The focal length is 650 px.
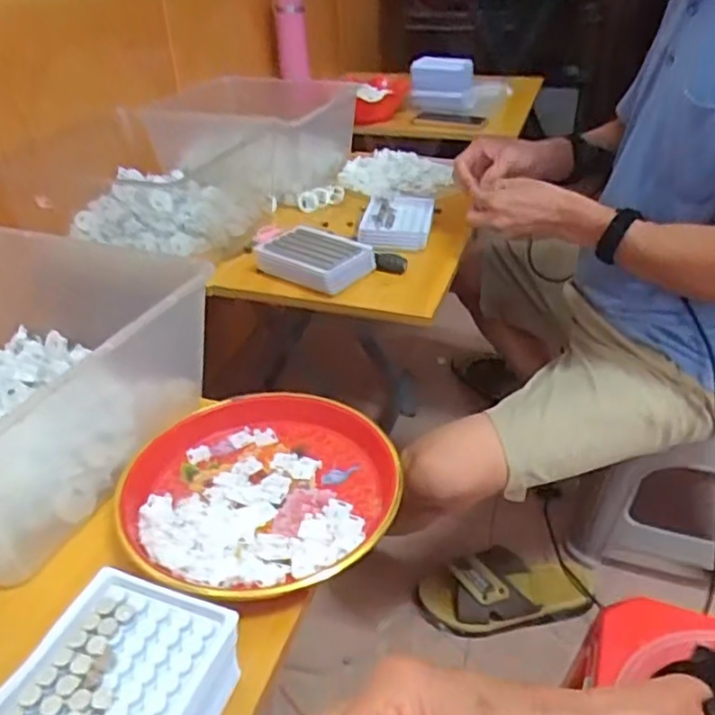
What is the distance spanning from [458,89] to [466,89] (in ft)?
0.061

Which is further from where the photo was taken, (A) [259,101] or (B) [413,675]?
(A) [259,101]

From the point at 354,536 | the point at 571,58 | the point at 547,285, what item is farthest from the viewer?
the point at 571,58

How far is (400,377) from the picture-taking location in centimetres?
140.4

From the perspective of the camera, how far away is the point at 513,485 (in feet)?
2.544

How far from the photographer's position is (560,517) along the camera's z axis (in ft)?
3.562

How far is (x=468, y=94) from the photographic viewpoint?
1.404 meters

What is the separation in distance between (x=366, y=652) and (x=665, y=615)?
1.445 feet

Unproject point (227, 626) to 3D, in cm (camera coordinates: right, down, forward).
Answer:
(-7.5, 15.4, 37.5)

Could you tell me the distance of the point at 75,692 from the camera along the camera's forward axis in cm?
34.1

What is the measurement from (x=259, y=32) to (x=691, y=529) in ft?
3.901

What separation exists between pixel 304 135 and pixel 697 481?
0.787 metres

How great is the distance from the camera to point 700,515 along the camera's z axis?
0.958 meters

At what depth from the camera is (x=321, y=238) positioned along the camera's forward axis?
886mm

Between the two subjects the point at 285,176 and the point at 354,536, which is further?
the point at 285,176

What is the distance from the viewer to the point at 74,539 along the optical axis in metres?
0.507

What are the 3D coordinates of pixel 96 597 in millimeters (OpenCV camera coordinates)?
(-155, 142, 387)

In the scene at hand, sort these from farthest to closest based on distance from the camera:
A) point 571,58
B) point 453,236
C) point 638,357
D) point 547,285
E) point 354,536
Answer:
1. point 571,58
2. point 547,285
3. point 453,236
4. point 638,357
5. point 354,536

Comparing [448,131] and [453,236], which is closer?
[453,236]

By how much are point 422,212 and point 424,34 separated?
1.177 m

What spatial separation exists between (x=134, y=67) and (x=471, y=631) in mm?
1122

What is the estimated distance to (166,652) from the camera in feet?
1.196

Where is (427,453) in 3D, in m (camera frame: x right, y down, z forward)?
(0.082, 0.113, 0.768)
